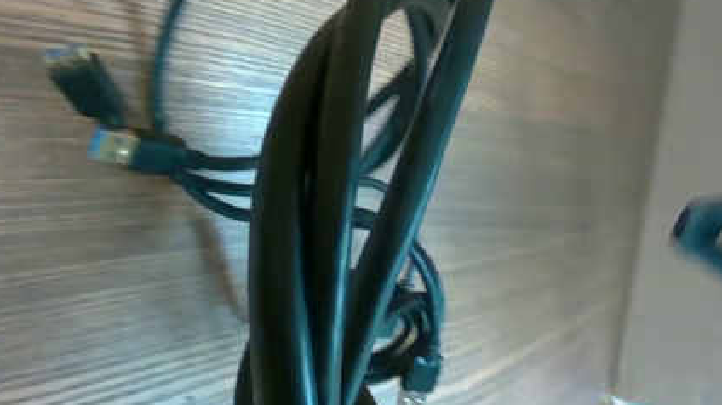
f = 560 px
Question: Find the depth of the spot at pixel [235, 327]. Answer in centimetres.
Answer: 27.1 cm.

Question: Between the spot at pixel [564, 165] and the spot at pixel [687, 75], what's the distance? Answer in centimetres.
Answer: 37.3 cm.

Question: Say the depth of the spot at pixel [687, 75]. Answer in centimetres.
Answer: 80.4 cm.

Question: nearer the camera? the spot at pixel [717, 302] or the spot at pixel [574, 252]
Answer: The spot at pixel [574, 252].

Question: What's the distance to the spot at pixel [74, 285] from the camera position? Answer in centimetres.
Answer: 20.4 cm.

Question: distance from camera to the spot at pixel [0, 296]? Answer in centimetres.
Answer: 18.5 cm.

